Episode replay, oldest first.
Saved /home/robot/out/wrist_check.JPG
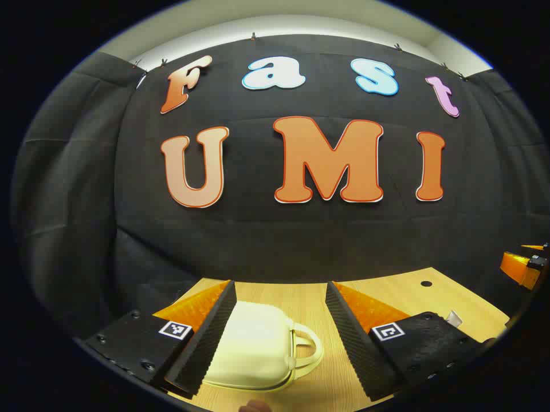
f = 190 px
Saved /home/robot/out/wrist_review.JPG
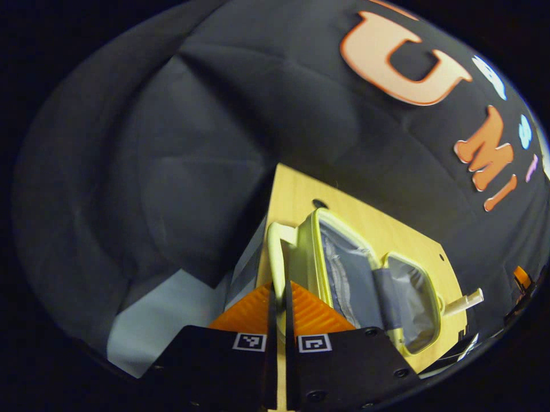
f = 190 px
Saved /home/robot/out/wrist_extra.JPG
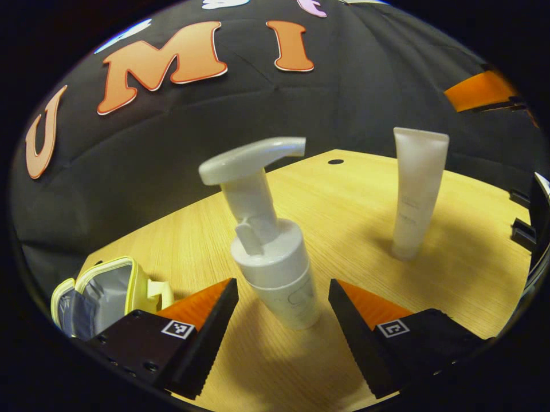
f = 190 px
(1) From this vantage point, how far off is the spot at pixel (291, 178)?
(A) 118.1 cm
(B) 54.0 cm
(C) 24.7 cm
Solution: (B) 54.0 cm
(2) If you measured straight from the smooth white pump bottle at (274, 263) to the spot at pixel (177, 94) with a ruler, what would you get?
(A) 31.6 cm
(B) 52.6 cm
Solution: (B) 52.6 cm
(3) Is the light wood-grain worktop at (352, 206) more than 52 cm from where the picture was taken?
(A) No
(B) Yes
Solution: (A) No
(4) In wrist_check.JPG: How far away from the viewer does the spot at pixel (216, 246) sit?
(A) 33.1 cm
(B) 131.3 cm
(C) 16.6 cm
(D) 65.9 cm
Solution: (D) 65.9 cm
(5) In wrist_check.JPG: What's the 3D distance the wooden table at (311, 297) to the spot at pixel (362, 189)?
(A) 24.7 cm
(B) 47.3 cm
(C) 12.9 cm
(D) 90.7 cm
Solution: (B) 47.3 cm
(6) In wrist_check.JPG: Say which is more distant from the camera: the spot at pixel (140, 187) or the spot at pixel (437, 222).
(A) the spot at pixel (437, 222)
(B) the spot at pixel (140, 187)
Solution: (B) the spot at pixel (140, 187)
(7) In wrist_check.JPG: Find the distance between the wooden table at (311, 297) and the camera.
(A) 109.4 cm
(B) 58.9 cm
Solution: (B) 58.9 cm
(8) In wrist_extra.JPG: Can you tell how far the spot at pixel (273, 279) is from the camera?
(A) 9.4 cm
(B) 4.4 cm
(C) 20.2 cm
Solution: (A) 9.4 cm
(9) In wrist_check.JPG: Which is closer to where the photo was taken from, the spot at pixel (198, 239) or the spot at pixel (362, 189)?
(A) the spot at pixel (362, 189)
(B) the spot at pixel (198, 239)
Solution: (A) the spot at pixel (362, 189)
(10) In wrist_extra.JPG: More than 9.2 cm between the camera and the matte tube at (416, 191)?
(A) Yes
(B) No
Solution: (A) Yes
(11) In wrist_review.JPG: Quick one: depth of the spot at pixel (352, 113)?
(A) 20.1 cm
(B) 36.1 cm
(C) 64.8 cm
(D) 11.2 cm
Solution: (B) 36.1 cm
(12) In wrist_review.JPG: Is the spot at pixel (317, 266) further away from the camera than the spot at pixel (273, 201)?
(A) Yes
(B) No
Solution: (B) No
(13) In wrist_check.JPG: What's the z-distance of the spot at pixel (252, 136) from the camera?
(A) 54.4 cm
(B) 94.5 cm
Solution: (A) 54.4 cm
